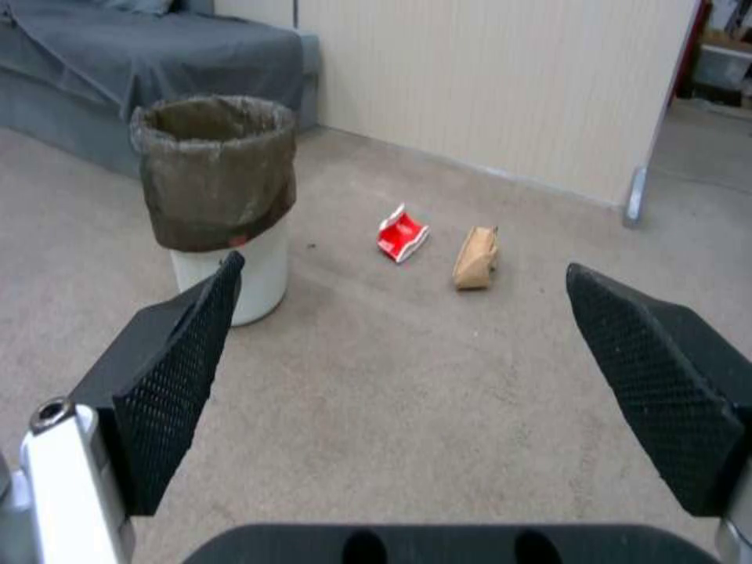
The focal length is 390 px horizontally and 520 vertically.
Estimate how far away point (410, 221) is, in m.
1.004
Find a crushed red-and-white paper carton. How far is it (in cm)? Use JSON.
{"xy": [400, 233], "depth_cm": 96.4}
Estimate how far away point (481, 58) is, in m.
1.348
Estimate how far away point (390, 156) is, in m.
1.486
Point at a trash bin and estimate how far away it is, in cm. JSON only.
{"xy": [218, 153], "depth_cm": 54.5}
